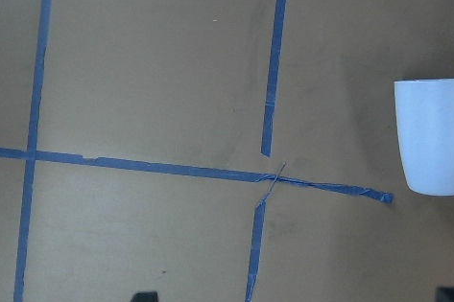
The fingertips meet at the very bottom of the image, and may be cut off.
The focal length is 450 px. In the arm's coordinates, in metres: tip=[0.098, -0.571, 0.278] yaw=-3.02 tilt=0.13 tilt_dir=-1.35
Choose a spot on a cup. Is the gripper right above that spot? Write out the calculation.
Cup: at (437, 110)
Where the gripper would land: (279, 199)
Offset right in the picture ≈ 0.140 m
Offset up in the picture ≈ 0.084 m
Picture right, in the arm's axes = (cos(yaw), sin(yaw)) = (cos(-3.02), sin(-3.02)) = (-0.993, -0.121)
Picture up, in the arm's axes = (-sin(yaw), cos(yaw)) = (0.121, -0.993)
Move = offset right × picture right + offset up × picture up = 0.140 × (-0.993, -0.121) + 0.084 × (0.121, -0.993) = (-0.129, -0.100) m
New position = tip + move = (0.098, -0.571) + (-0.129, -0.100) = (-0.031, -0.671) m
Length of the move = √((-0.129)² + (-0.100)²) = 0.163 m
Lined up (within 0.02 m)? 0.163 ≥ 0.02, so no
